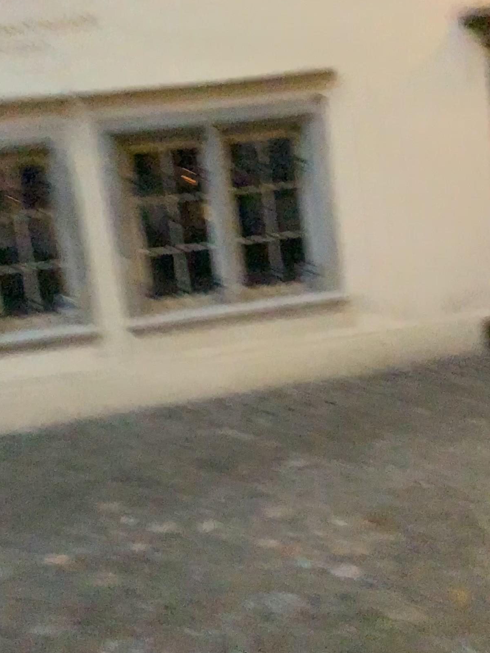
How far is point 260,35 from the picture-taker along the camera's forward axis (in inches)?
189

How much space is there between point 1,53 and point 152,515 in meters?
3.37

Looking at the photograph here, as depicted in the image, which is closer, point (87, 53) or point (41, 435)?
point (87, 53)

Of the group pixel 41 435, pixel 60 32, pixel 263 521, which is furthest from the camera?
pixel 41 435

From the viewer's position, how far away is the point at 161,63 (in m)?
4.70

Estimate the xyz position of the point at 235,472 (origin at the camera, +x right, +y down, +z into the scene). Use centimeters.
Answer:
(-5, 78, 351)

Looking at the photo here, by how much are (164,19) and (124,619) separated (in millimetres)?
4041

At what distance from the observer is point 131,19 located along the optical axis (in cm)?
467

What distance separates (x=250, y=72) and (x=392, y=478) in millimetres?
3161

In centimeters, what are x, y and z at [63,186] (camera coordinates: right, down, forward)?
(-132, -102, 472)

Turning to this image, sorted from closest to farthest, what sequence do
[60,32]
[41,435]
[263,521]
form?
[263,521] < [60,32] < [41,435]

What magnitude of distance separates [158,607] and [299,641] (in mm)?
575

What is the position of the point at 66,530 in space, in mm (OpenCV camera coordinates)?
(-827, 944, 3038)

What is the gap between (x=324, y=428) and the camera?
409 cm

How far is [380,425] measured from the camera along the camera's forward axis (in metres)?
3.99

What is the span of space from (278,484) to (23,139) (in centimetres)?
310

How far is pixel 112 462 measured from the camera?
379 centimetres

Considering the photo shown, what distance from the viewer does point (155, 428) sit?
4.65 meters

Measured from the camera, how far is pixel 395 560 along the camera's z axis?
2.47m

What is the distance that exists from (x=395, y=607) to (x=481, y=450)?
1554 millimetres

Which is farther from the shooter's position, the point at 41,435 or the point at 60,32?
the point at 41,435

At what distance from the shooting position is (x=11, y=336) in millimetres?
4878
